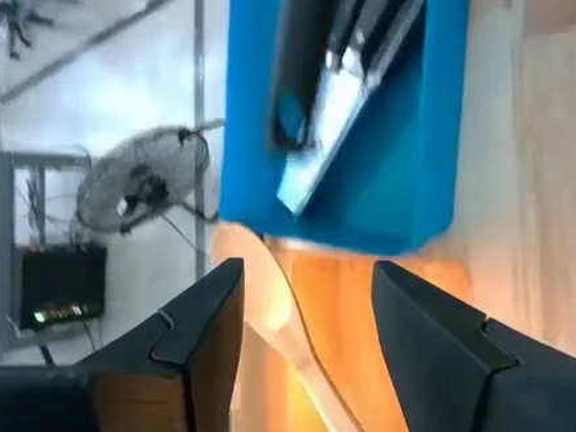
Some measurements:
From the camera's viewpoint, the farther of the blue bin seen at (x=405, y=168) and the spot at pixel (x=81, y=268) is the spot at pixel (x=81, y=268).
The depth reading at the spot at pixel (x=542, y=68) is 265 mm.
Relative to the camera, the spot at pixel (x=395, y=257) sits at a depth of 259 mm.
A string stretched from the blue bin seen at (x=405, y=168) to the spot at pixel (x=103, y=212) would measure 1496 mm.
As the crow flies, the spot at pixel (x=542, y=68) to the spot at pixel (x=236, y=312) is 270 mm.
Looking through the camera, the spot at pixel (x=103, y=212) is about 1601 mm away.
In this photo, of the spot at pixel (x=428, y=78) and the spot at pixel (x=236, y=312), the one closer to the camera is the spot at pixel (x=236, y=312).
